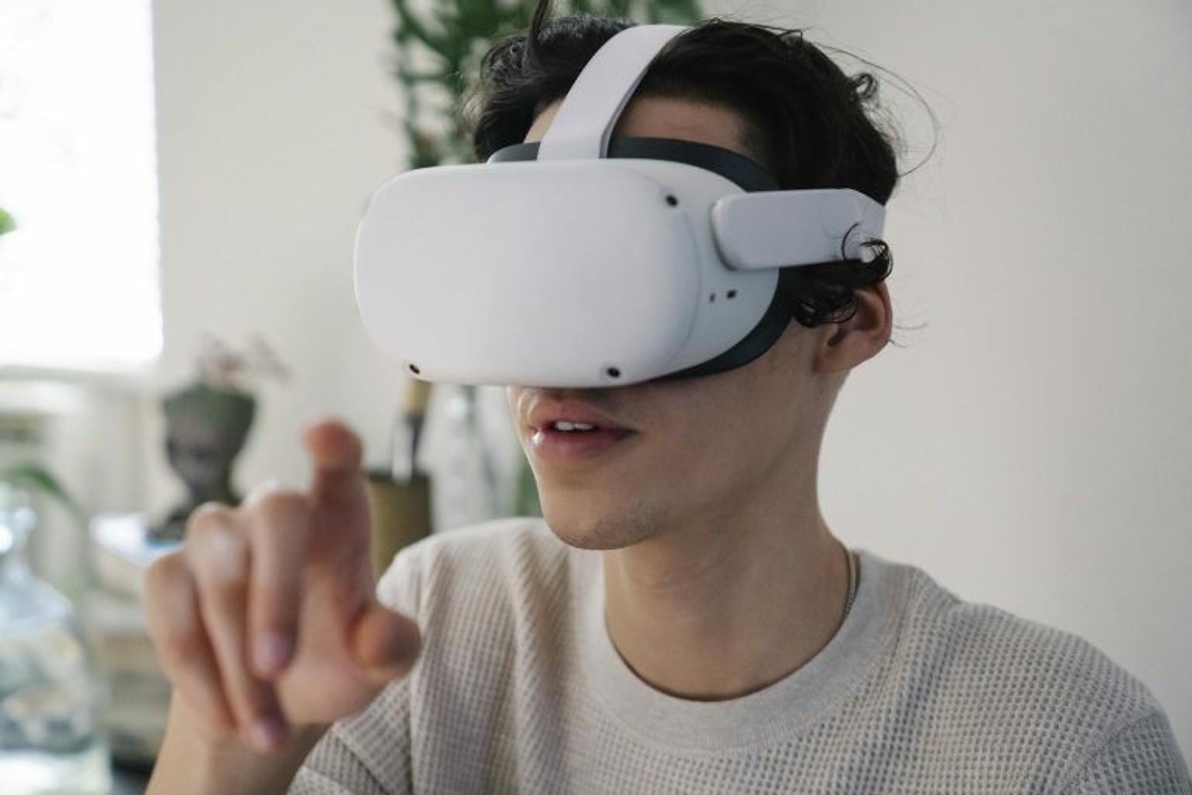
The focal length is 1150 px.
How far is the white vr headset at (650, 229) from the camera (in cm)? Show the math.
Edges: (358, 226), (884, 226)
True size ≈ 31.3 cm
Size in the image = 884 - 358 = 526 px
Depth = focal length * true size / size in the image = 1150 * 31.3 / 526 = 68.4 cm
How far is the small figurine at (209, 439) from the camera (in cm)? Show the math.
Edges: (255, 339), (176, 541)
True size ≈ 32.8 cm
Size in the image = sqrt((255 - 176)^2 + (541 - 339)^2) = 217 px
Depth = focal length * true size / size in the image = 1150 * 32.8 / 217 = 173.8 cm
